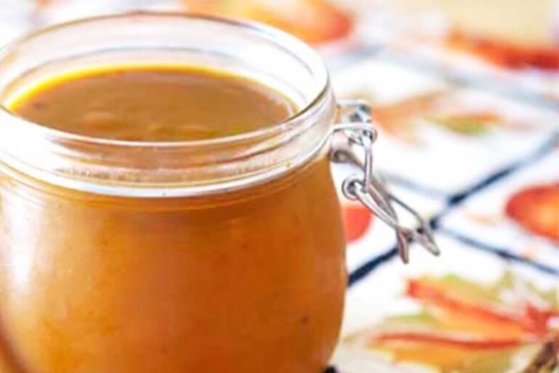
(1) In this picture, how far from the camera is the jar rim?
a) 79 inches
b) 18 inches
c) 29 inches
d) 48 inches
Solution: b
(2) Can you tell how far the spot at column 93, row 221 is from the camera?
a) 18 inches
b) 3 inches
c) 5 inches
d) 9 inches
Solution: a
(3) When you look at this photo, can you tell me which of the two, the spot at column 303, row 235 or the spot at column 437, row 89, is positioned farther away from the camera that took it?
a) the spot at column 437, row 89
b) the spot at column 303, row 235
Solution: a
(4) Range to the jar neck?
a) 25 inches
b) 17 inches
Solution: b
